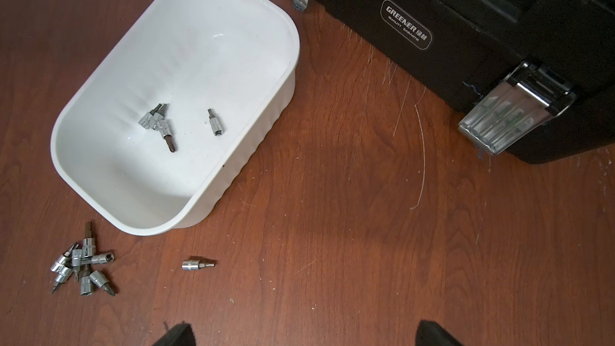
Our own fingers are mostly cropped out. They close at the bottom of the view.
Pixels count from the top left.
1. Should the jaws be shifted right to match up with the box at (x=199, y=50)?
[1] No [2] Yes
1
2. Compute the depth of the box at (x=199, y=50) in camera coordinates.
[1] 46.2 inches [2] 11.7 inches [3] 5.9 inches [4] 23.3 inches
2
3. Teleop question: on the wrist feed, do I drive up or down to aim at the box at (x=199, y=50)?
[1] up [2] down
1
